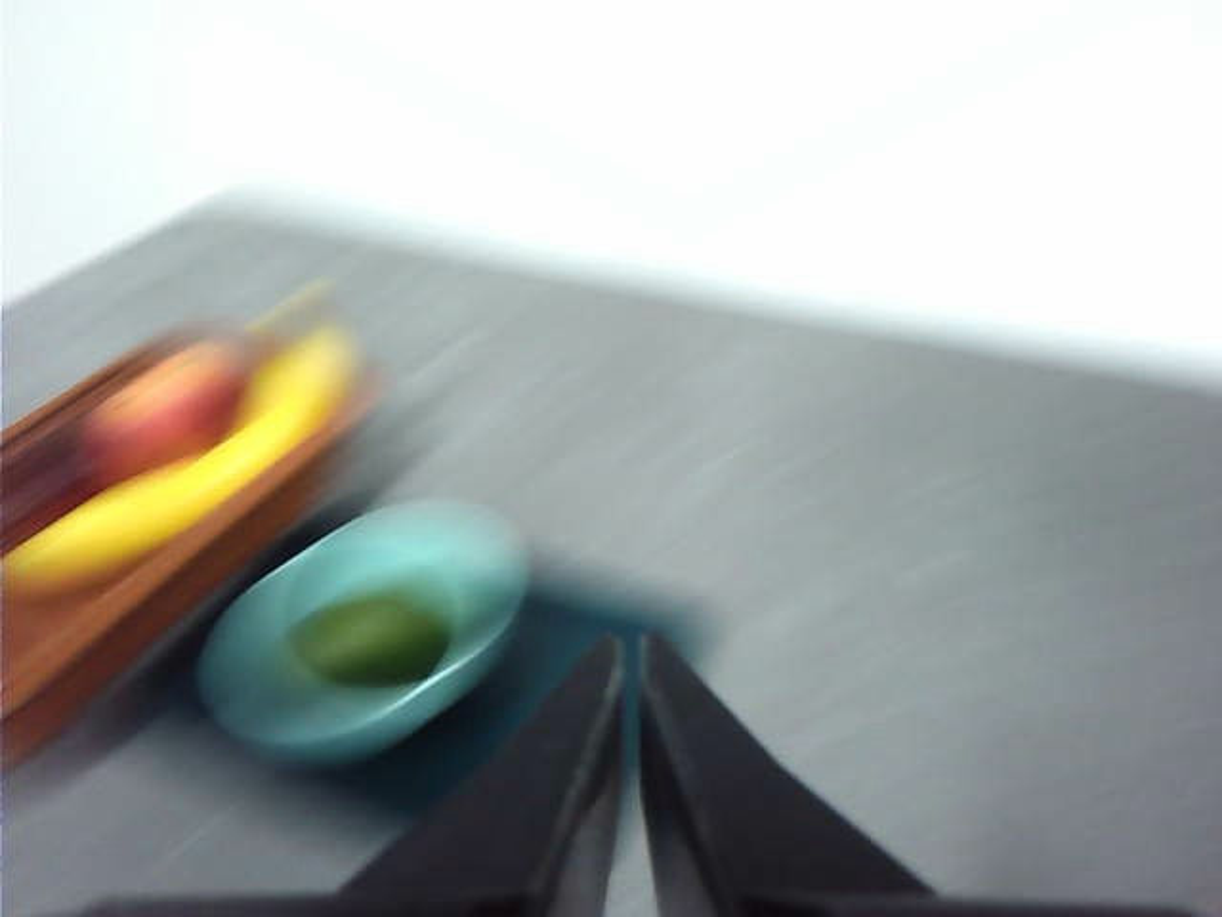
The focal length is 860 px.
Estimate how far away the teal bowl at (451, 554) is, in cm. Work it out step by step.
True size ≈ 18.7 cm
Edge pixels: (226, 729), (515, 536)
Size in the image = √((515 - 226)² + (729 - 536)²) = 348 px
Distance = focal length × true size / size in the image = 860 × 18.7 / 348 = 46.2 cm
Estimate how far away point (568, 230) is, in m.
0.806
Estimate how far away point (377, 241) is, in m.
0.862
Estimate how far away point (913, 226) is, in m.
0.667
